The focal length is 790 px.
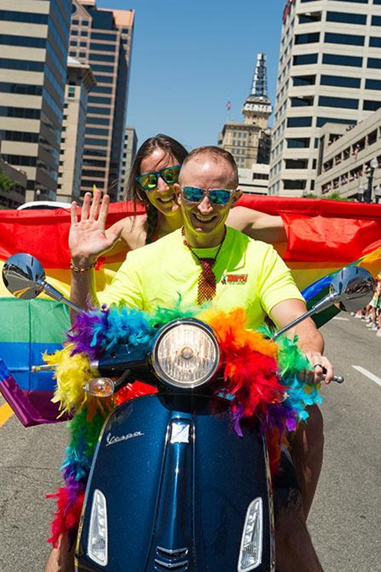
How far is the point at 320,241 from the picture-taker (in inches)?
184

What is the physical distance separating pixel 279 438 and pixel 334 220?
2615 mm

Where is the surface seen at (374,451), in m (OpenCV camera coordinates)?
(1.53, 1.37, 6.52)

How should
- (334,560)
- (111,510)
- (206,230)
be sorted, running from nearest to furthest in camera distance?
(111,510)
(206,230)
(334,560)

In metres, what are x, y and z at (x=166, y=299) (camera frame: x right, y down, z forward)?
(-0.09, 0.05, 2.82)

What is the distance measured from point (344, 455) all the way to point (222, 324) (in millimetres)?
4366

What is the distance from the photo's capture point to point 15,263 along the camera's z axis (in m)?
2.49

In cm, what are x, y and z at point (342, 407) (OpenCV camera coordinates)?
(166, 132, 856)

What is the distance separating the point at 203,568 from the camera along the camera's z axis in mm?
1968

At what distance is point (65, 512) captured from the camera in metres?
2.37

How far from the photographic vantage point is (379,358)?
13.8 m

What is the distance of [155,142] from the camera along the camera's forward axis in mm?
3998

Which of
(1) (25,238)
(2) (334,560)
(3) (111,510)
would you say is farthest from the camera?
(1) (25,238)

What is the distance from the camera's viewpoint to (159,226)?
3987mm

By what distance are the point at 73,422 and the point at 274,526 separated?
717 mm

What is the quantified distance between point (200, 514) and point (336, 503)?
3.26 metres

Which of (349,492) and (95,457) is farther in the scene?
(349,492)

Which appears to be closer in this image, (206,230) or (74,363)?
(74,363)

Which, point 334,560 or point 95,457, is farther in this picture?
point 334,560

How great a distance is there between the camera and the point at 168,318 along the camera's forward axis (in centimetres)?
233

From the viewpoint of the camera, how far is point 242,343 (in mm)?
2228

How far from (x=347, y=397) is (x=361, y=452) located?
285cm

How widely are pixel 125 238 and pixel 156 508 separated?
89.9 inches
